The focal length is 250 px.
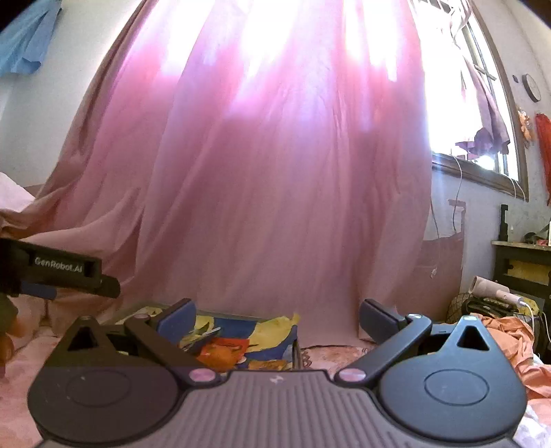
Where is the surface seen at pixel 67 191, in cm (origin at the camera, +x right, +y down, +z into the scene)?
(-51.1, -11.6, 45.8)

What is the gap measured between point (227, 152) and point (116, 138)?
303mm

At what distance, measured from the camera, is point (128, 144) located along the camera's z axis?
545mm

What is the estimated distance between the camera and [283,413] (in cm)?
4.4

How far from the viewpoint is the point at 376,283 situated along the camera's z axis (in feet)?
2.08

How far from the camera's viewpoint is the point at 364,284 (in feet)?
2.14

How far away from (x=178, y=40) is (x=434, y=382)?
34.39 inches

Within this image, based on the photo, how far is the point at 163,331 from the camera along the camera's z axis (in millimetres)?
89

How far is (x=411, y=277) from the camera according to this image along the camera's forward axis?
2.379 ft

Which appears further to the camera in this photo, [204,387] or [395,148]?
[395,148]

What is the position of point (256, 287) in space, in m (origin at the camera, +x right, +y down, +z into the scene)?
(-0.048, 0.110, 0.579)

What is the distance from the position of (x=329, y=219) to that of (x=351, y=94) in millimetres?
390

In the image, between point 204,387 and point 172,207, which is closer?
point 204,387

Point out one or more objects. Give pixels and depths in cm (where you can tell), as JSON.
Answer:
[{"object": "pink floral sheet", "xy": [331, 353], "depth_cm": 44.1}, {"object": "window", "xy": [450, 98]}, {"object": "dark cabinet", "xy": [523, 265]}, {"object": "hair dryer", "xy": [496, 289]}]

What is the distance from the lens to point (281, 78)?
0.57 metres

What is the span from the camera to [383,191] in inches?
25.67

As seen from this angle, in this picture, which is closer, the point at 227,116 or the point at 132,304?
the point at 132,304

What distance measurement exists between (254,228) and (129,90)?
1.673 feet
